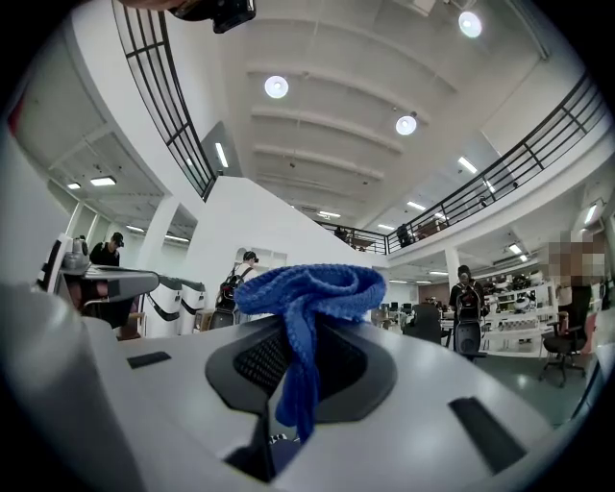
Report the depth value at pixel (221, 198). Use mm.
The camera is 2850 mm from pixel (221, 198).
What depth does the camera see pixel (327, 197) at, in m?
I'd estimate 6.46 m.
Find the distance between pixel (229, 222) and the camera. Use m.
I'd estimate 2.65 m.
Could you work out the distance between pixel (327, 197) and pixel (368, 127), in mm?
About 3425 mm.
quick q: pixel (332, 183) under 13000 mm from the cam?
Yes
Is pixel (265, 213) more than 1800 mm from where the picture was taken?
Yes
